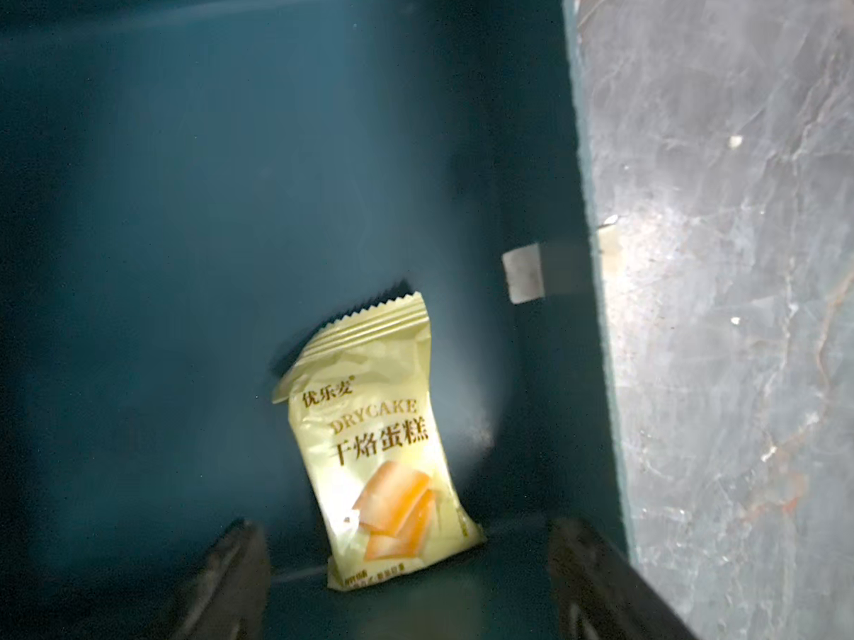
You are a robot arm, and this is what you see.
(1) gripper to the open blue drawer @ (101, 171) move?? left right up down fwd back
(A) 95 millimeters left / 47 millimeters up / 82 millimeters forward
(B) 95 millimeters right / 47 millimeters up / 82 millimeters forward
(C) 95 millimeters right / 47 millimeters down / 82 millimeters forward
(D) 95 millimeters left / 47 millimeters down / 82 millimeters forward
Solution: A
(2) Is the gripper's aim off the cream cookie packet by no more than 12 millimeters?
(A) No
(B) Yes
Solution: A
(3) Approach-axis distance from fingertips to the cream cookie packet, please.
(A) 50 millimeters
(B) 76 millimeters
Solution: A
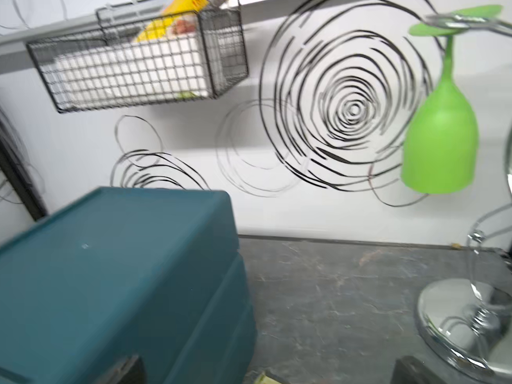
(4) Approach-axis distance from fingertips to the chrome stand @ (484, 332), please.
(A) 119 millimeters
(B) 180 millimeters
Solution: B
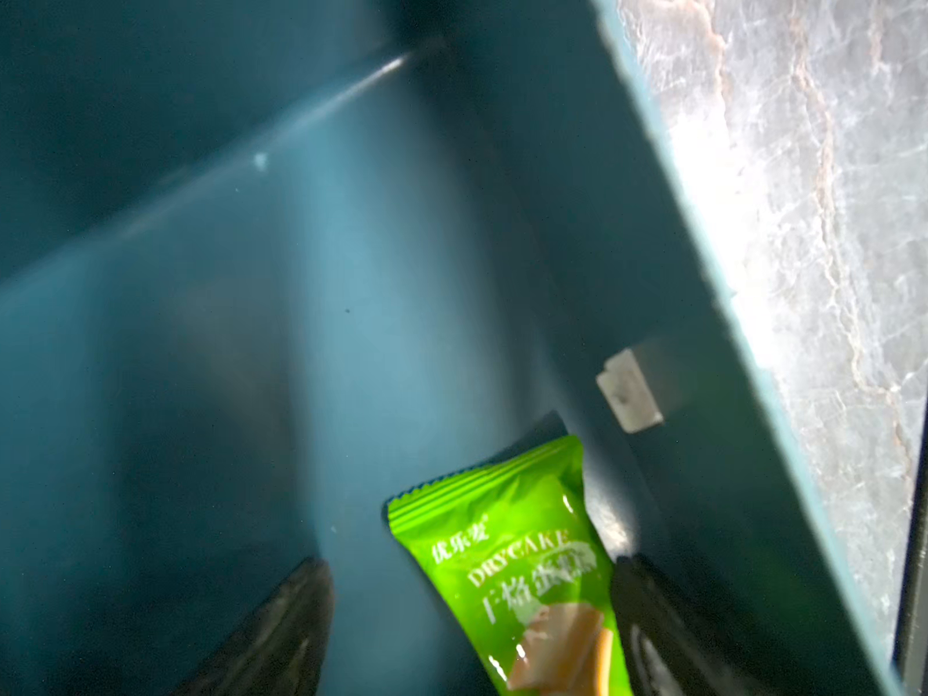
(5) Approach-axis distance from fingertips to the green packet @ (520, 560), please.
Solution: 8 millimeters
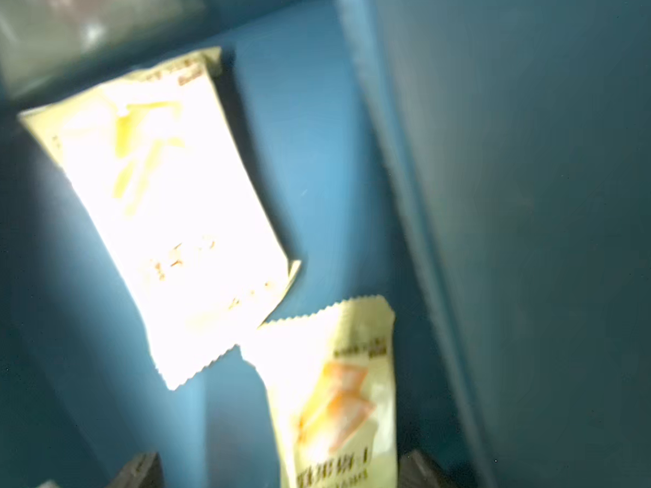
(6) Approach-axis distance from fingertips to the teal plastic drawer @ (309, 123), please.
(A) 66 millimeters
(B) 114 millimeters
Solution: A
